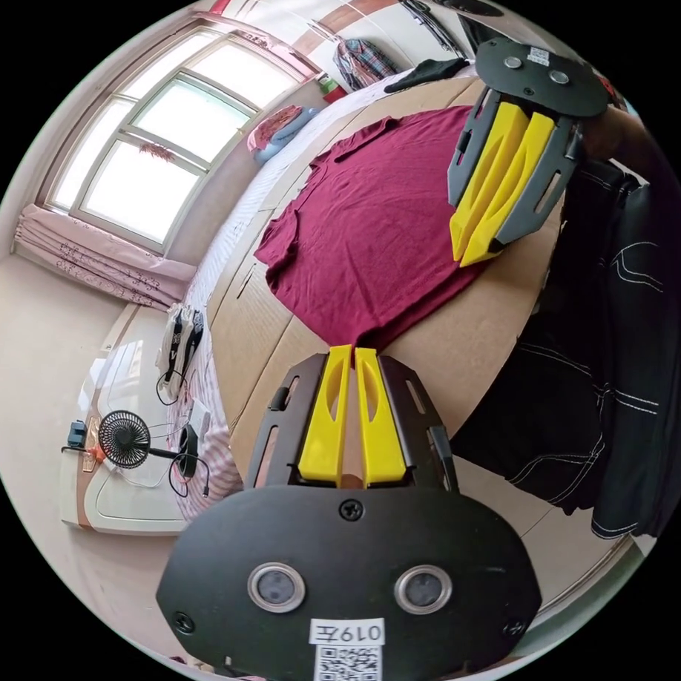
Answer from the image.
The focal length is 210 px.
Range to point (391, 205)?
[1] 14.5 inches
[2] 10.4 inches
[1]
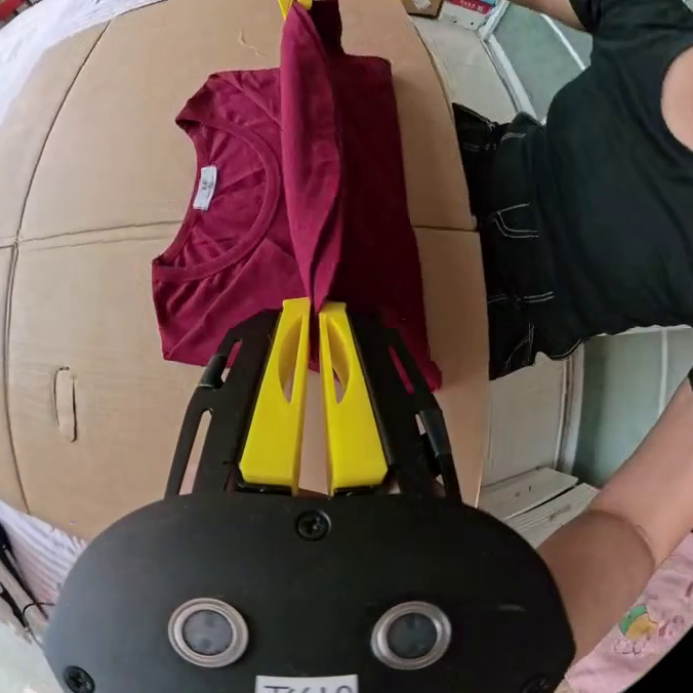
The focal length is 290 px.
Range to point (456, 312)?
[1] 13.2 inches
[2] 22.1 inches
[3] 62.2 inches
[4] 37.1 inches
[2]
